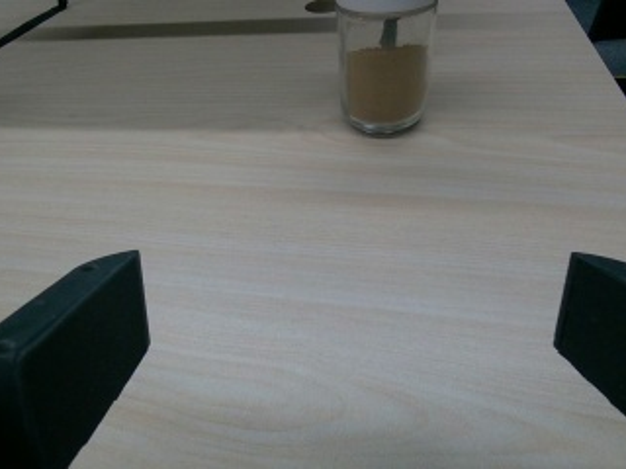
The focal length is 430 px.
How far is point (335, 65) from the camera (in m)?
0.352
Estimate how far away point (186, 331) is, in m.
0.183
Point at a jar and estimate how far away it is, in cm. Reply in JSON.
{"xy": [384, 26], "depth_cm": 22.6}
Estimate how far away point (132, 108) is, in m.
0.332
